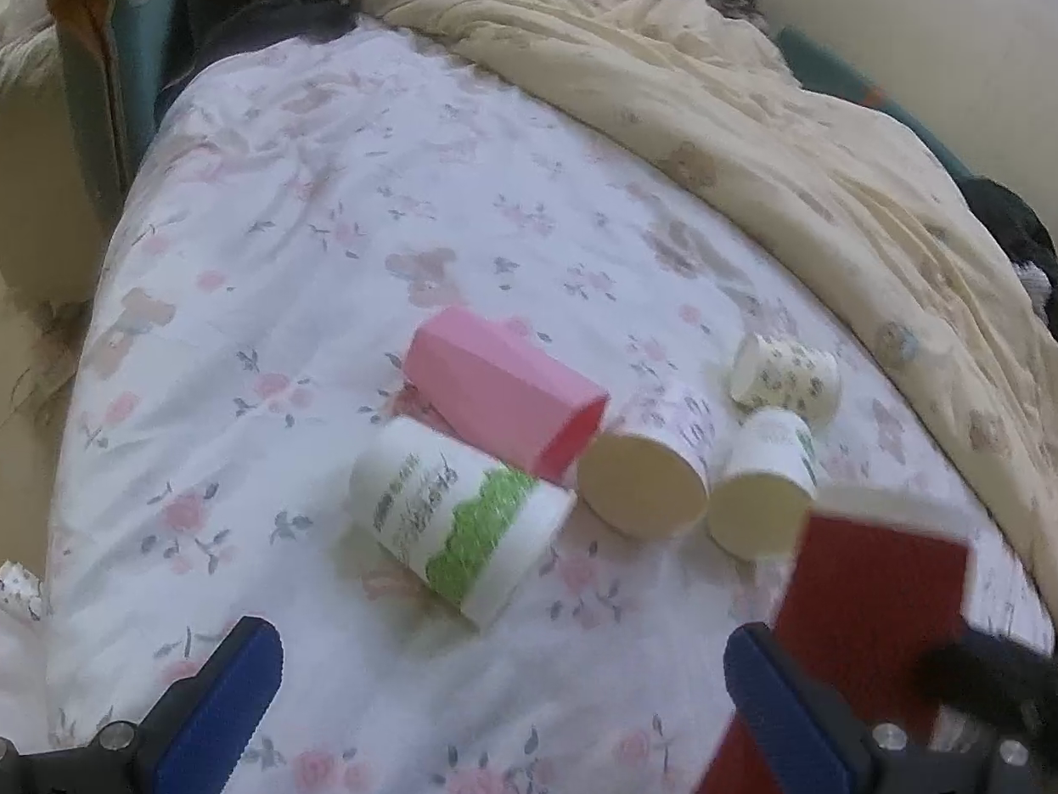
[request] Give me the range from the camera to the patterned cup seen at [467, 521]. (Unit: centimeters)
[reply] roughly 19.6 centimeters
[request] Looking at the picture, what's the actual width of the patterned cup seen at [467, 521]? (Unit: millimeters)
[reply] roughly 55 millimeters
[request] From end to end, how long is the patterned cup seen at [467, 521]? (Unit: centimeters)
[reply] roughly 8.1 centimeters
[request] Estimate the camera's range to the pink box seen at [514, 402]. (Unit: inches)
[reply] roughly 9.3 inches
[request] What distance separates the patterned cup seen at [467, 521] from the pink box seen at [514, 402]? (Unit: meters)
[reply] roughly 0.067 meters
